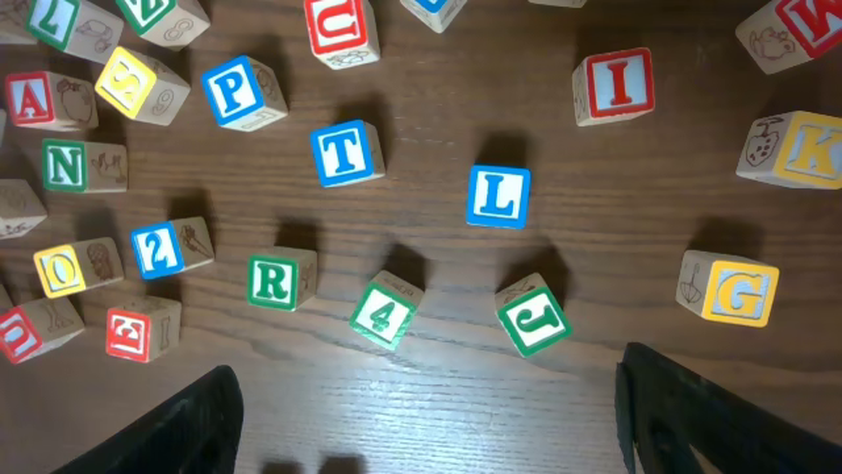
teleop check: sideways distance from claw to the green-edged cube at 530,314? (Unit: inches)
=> right 2.3 in
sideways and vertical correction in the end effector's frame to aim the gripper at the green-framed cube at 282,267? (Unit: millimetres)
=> left 76 mm and down 45 mm
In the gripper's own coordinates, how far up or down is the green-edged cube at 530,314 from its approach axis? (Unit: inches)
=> down 2.3 in
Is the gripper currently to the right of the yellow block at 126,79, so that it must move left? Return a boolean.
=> true
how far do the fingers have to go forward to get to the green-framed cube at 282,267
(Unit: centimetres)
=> 13.7 cm
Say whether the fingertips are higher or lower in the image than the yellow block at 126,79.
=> lower
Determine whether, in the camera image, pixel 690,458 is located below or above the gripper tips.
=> below
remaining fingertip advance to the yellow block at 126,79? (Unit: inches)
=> 7.1 in
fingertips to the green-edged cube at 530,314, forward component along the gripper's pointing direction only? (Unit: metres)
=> 0.113 m
